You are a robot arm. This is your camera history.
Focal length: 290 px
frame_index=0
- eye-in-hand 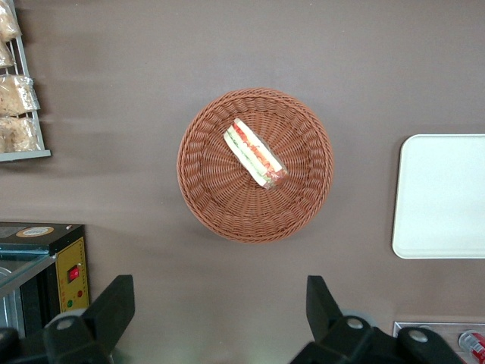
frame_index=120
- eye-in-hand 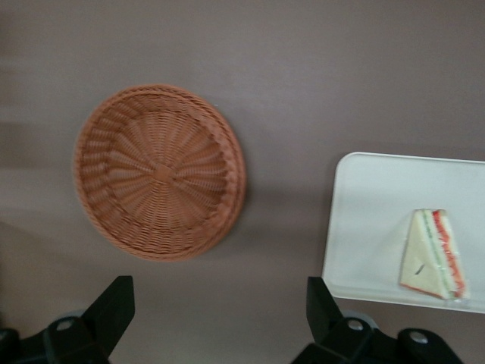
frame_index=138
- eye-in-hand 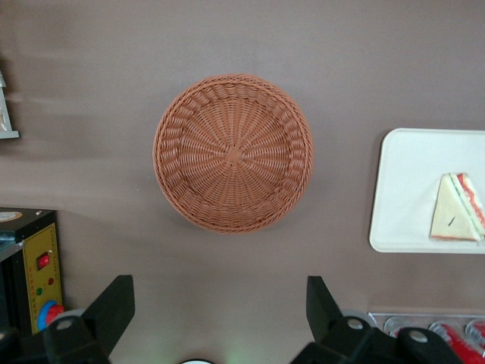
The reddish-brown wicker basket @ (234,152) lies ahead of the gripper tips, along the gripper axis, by 42.7 centimetres.
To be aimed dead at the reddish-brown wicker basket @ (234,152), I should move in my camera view up.
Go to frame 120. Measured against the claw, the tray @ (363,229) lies right.
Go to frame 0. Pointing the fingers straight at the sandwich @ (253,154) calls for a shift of 3.1 centimetres right and 4.9 centimetres up.
